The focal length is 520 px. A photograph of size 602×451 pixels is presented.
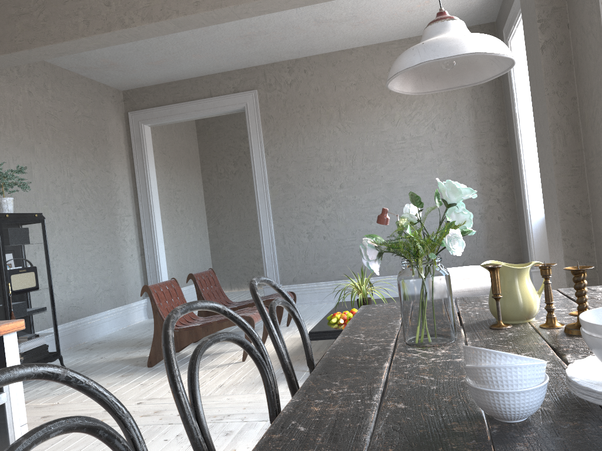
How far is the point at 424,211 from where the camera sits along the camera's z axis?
6667mm

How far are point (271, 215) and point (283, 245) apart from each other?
0.44m

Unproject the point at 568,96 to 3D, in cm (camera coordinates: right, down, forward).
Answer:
(163, -86, 347)

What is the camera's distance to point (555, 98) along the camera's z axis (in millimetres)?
3483

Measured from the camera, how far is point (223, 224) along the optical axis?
973 cm

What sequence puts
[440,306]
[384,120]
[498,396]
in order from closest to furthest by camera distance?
[498,396] < [440,306] < [384,120]

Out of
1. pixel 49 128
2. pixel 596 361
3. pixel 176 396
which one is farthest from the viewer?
pixel 49 128

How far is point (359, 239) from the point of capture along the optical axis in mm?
6848

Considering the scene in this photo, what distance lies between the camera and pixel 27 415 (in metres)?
3.53

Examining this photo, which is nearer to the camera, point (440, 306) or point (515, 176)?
point (440, 306)

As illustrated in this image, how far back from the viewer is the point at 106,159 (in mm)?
6956

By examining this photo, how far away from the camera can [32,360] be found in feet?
14.8

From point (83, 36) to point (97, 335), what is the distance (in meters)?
3.67

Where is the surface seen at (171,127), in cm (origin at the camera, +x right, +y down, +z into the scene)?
(-258, -168, 887)

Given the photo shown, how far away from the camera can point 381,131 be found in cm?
675

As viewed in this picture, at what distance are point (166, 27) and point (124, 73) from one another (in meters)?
2.94

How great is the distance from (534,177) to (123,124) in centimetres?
553

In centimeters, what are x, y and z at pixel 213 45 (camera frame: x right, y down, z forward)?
(-129, -212, 614)

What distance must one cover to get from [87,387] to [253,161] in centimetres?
641

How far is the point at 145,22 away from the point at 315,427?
400 centimetres

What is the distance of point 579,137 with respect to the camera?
3.46 metres

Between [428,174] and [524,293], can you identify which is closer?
[524,293]
